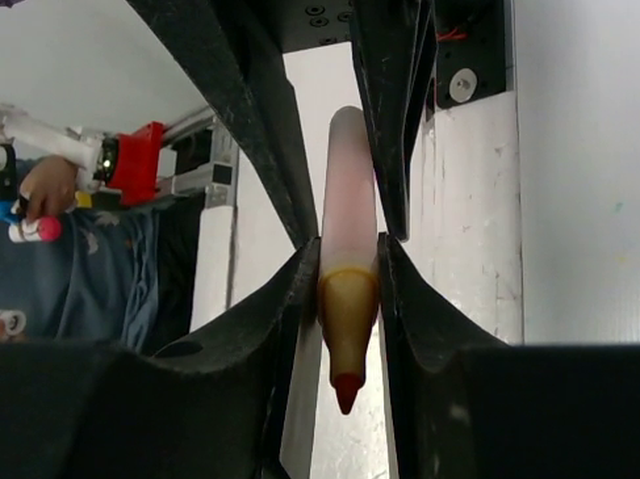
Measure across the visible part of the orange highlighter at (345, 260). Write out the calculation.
True size ≈ 1.3 cm
Opposite edges: (321, 260), (375, 260)
Size in pixels = 375 - 321 = 54 px
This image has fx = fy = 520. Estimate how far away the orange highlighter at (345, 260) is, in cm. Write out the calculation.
Distance = focal length · true size / size in pixels = 520 · 1.3 / 54 = 12.5 cm
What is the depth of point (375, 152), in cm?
15.6
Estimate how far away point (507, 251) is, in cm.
40.0
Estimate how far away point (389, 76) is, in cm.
14.2
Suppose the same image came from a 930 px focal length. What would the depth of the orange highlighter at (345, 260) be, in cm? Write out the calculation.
Distance = focal length · true size / size in pixels = 930 · 1.3 / 54 = 22.4 cm
